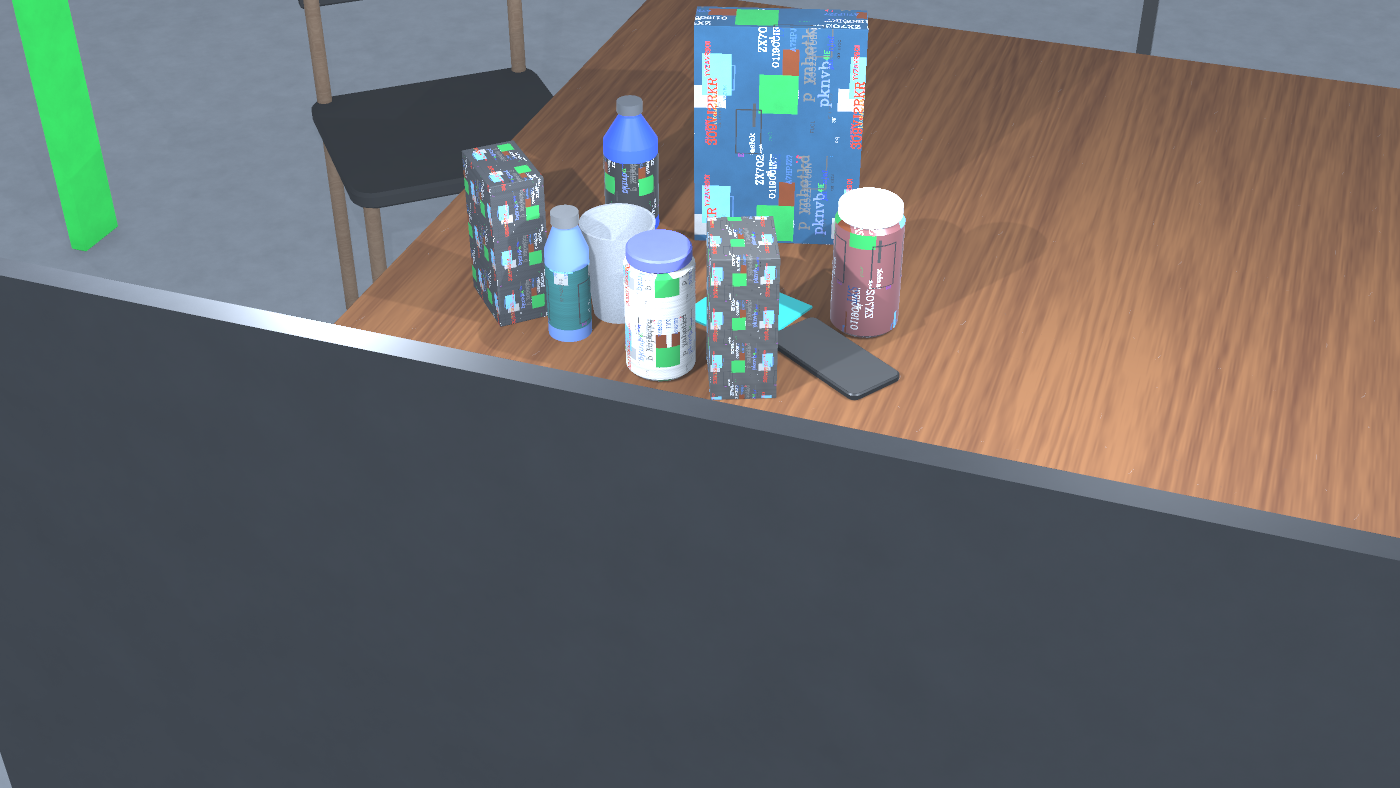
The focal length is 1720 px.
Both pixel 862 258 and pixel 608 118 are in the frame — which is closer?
pixel 862 258

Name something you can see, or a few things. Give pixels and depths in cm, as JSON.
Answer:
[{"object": "box", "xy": [506, 231], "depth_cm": 183.7}, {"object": "jar", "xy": [867, 262], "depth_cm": 182.1}]

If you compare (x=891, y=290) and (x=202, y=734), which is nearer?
(x=202, y=734)

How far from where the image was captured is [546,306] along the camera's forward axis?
1.911 metres

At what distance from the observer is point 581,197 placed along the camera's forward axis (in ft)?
7.033

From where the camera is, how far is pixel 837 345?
185.5 centimetres

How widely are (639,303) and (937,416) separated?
32.6 cm

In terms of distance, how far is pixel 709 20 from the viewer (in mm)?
1911

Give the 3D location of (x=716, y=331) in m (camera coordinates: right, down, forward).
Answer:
(0.017, -0.063, 1.737)

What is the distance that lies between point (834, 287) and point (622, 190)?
31.3 centimetres

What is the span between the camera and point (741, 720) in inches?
45.96

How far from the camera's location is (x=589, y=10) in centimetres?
477.3

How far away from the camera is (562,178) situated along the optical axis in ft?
7.168

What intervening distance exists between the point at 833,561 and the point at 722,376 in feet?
2.363

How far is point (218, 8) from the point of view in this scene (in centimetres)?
478.7

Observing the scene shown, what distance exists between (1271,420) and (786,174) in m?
0.608

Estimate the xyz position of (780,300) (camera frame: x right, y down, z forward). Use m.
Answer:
(0.091, -0.105, 1.940)

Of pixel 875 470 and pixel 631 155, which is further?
pixel 631 155
